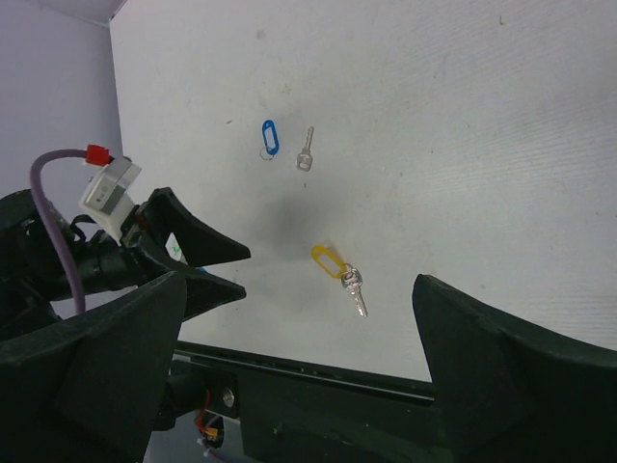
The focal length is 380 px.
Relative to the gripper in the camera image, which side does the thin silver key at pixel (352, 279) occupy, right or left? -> right
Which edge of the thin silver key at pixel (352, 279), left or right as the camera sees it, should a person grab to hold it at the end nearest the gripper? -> left
